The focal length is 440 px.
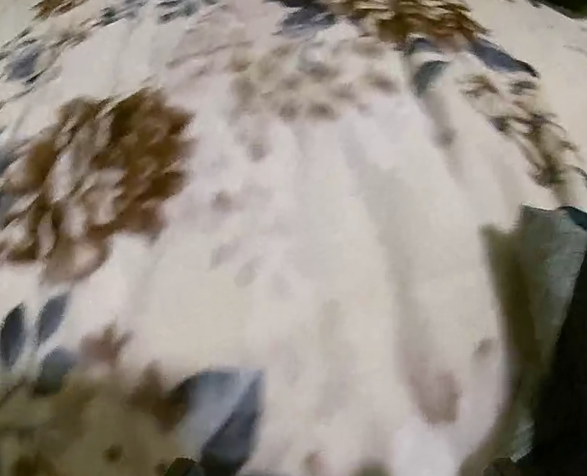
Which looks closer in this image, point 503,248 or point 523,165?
point 503,248

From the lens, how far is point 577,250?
0.586ft

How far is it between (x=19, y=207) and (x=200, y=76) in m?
0.143

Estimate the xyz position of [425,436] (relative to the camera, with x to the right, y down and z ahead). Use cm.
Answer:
(5.4, 8.0, 16.1)

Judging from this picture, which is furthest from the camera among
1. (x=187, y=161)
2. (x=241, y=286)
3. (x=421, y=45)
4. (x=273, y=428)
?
(x=421, y=45)

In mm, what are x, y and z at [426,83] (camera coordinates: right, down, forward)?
(88, -112, 287)

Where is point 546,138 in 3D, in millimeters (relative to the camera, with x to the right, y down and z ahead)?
(168, -78, 264)

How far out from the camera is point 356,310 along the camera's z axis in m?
0.192

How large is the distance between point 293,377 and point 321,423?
0.074 feet

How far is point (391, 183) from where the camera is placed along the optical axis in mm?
233

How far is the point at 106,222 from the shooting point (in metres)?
0.221

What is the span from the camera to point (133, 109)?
27.1 cm

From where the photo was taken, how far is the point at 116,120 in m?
0.265

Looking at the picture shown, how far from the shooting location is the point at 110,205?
0.747 ft

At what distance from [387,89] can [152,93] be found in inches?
6.10

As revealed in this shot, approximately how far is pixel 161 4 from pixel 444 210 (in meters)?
0.322

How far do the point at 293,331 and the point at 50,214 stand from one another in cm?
15.6

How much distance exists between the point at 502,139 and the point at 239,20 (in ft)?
0.734

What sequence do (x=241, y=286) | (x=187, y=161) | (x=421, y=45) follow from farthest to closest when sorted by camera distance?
(x=421, y=45) > (x=187, y=161) > (x=241, y=286)

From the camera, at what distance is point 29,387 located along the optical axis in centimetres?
17.2

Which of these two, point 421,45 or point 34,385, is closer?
point 34,385

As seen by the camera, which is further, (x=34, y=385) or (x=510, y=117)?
(x=510, y=117)

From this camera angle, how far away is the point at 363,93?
10.89 inches
